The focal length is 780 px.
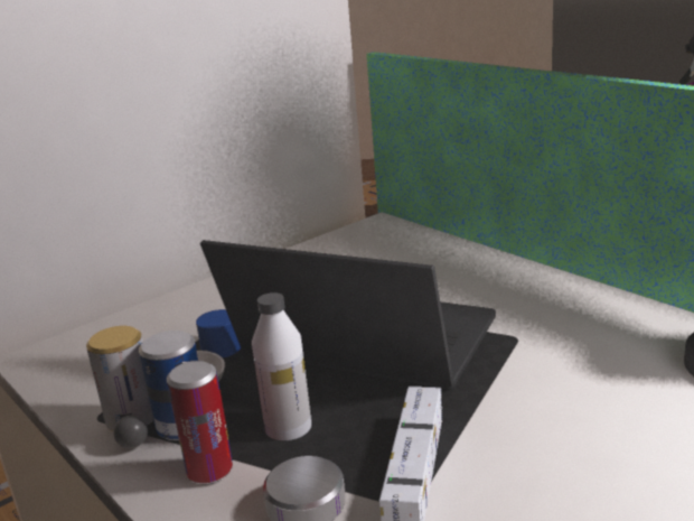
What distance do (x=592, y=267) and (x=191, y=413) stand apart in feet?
2.360

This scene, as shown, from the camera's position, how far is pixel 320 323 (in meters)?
1.031

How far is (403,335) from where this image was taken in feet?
3.220

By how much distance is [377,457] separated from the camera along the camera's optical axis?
90.2cm

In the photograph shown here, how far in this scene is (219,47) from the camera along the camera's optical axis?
4.559 feet

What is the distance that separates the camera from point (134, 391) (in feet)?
3.186

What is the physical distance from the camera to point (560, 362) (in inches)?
41.44

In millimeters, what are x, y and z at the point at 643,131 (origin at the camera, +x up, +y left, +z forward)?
(185, -426, 1114)

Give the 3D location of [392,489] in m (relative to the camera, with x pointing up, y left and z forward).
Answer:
(-0.228, -0.045, 0.781)

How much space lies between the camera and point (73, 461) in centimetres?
96.6

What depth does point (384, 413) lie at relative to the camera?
0.980m

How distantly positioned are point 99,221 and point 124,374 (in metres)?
0.450

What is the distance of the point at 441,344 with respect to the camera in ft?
3.163

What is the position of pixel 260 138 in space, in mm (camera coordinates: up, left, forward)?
(231, 164, 1493)

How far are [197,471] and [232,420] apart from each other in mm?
127

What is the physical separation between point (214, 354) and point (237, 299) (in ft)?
0.290
